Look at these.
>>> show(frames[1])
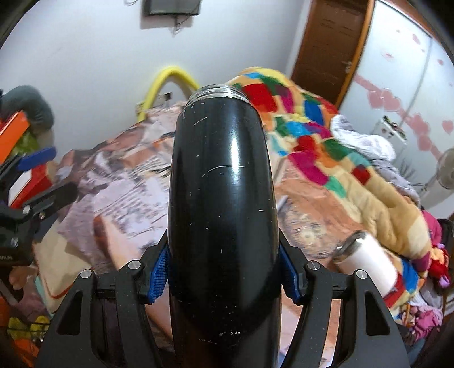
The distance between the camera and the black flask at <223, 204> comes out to 0.074 m.
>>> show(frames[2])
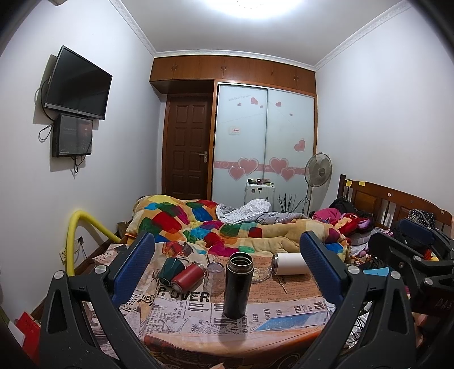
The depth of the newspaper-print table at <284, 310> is 0.397 m.
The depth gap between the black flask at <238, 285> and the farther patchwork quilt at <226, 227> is 0.760 m.
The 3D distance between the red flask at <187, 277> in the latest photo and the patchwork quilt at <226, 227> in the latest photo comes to 0.638 m.
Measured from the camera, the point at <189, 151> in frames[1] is 0.086 m away.
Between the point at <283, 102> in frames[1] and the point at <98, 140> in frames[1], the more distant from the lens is the point at <98, 140> in frames[1].
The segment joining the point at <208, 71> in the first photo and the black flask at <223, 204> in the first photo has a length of 1.675 m.
